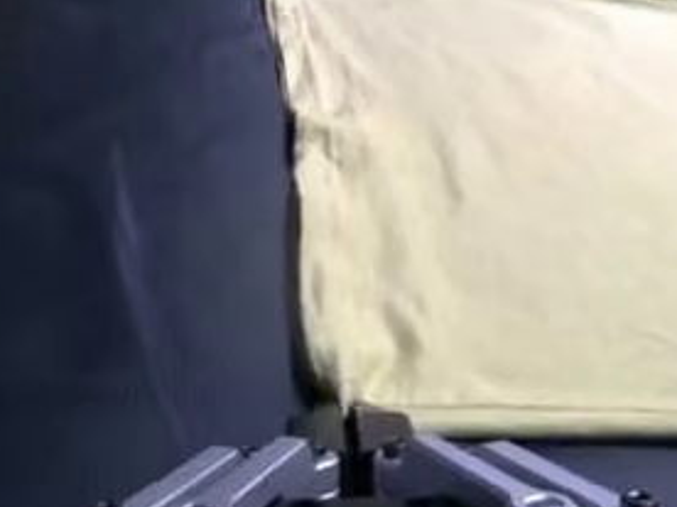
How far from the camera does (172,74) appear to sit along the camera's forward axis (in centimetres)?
40.2

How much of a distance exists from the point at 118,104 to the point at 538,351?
0.22m

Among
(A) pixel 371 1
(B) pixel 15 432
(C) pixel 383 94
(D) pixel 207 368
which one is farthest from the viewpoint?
(A) pixel 371 1

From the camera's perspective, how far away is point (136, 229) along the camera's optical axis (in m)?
0.30

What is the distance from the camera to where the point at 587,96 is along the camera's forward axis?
1.500ft

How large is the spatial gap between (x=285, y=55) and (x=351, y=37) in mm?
55

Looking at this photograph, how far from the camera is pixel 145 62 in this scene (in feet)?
1.34

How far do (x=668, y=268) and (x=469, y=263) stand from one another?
86mm

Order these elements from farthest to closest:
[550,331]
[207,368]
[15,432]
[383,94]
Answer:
[383,94] > [550,331] > [207,368] > [15,432]

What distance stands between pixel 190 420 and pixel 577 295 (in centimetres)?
15.7

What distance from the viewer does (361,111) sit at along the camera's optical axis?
0.40 metres

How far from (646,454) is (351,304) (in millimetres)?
104

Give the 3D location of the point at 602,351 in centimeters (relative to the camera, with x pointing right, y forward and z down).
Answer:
(9.2, 28.4, 3.4)

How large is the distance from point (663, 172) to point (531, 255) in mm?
120

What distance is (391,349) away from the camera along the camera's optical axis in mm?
266

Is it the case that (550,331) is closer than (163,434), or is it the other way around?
(163,434)

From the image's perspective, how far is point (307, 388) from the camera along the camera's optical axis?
9.85 inches

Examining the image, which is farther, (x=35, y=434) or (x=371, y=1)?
(x=371, y=1)

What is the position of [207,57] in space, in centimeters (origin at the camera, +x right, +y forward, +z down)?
(-7.0, 42.4, -10.4)

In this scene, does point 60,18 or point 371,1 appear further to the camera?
point 371,1

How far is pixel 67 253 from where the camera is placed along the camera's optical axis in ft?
0.92

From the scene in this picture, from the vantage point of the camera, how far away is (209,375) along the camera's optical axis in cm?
24.6

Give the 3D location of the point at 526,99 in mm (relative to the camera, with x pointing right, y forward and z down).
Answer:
(103, 442, -85)
